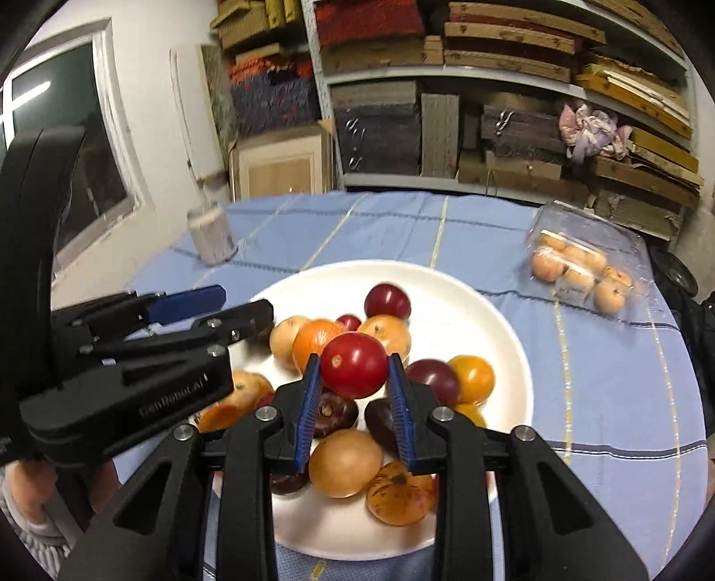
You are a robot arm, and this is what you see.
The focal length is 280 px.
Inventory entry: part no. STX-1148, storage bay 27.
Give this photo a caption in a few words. Gripper holding a red fruit over a plate
From where this photo was taken, how far away is the red round fruit near (353, 364), in inches? Return JSON. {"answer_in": 4.3}
Say how far the white plate near (473, 294) is from the white jar near (209, 238). Answer in inches. Return JSON. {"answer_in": 14.3}
Out of the white plate near (473, 294) and the white jar near (209, 238), which one is the farther away? Return JSON. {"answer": "white jar"}
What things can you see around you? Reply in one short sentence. I can see a plate of round produce, a clear plastic container, a small jar, a table with a blue cloth, a window and loaded shelves.
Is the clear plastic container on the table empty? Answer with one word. No
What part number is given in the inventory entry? STX-1148
